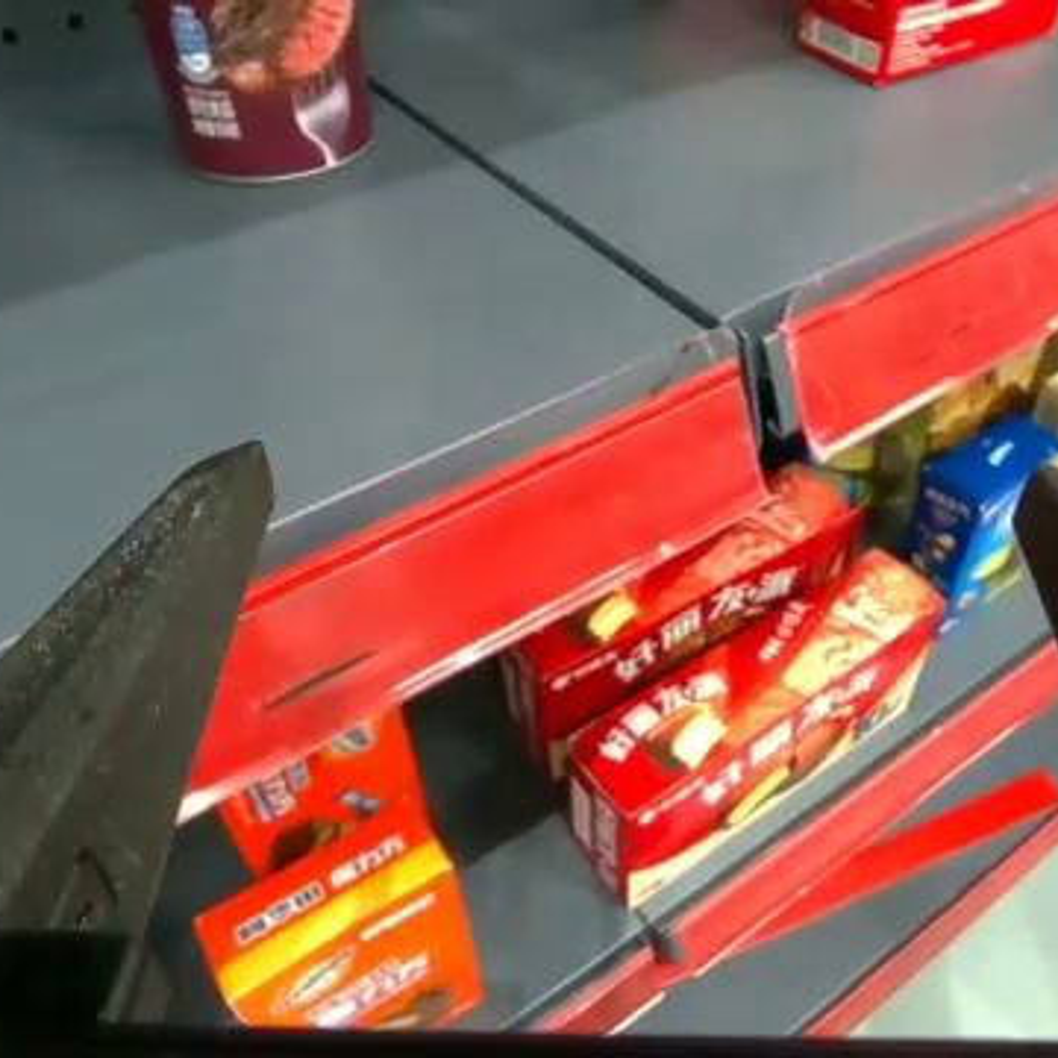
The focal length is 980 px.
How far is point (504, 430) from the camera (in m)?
0.222
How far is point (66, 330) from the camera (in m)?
0.266
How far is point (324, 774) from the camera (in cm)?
48.9
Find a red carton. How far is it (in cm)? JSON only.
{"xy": [715, 745], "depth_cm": 50.7}
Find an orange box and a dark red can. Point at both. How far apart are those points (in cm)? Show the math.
Orange box: pixel (336, 789), depth ≈ 50.1 cm
Dark red can: pixel (257, 57), depth ≈ 28.4 cm
Difference in the image plane ≈ 26.9 cm
Depth difference = 50.1 - 28.4 = 21.7 cm
Distance = sqrt(difference in the image plane^2 + depth difference^2) = sqrt(26.9^2 + 21.7^2) = 34.6 cm
